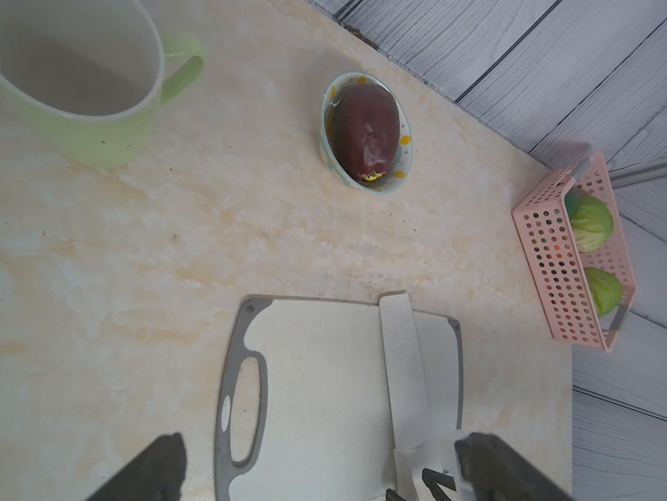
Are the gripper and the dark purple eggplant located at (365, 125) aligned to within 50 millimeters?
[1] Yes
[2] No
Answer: 2
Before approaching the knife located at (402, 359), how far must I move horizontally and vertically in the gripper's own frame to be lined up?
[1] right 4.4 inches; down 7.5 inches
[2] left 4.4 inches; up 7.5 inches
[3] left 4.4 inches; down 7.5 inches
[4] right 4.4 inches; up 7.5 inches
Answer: 1
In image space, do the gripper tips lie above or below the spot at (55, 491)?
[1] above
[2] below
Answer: 1
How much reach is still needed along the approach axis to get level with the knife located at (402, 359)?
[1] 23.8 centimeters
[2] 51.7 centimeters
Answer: 1
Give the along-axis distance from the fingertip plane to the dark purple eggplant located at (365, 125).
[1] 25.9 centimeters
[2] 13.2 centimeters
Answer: 1
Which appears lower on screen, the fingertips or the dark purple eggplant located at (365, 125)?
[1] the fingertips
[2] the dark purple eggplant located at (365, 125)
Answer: 1
